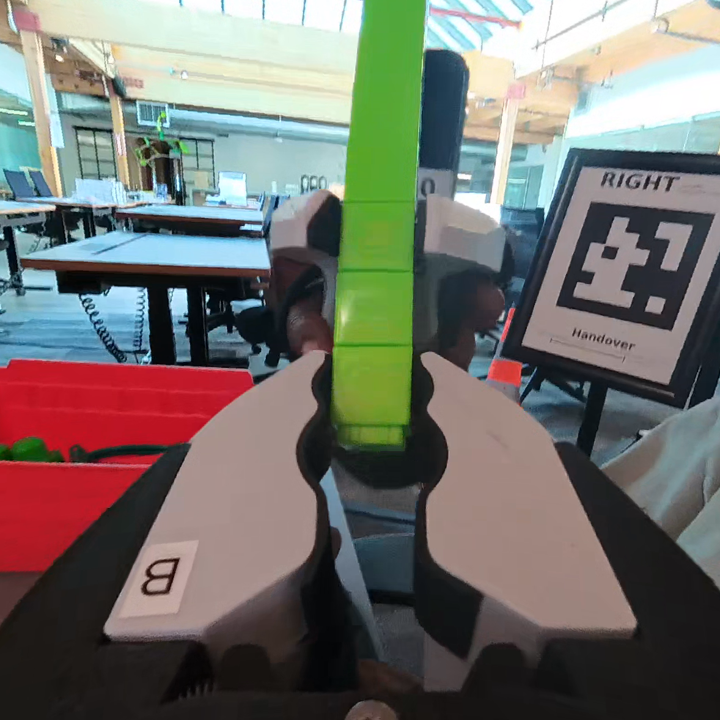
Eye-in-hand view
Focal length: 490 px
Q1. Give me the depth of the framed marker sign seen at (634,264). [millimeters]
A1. 649 mm

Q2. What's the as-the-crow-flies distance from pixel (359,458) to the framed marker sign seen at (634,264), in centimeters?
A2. 59.9 cm

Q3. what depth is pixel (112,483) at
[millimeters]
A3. 331 mm

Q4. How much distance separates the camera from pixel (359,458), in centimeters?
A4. 20.3 cm

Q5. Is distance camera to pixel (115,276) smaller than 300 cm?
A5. yes

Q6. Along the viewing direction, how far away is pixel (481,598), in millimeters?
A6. 63 mm

